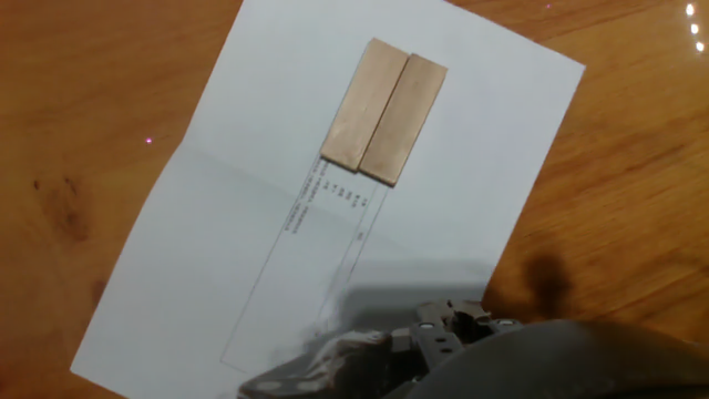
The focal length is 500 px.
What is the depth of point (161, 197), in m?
0.31
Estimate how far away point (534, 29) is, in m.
0.32
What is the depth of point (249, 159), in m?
0.31
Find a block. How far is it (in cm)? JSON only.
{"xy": [382, 62], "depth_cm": 30.0}
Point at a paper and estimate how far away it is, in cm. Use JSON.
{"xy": [257, 239], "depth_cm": 31.3}
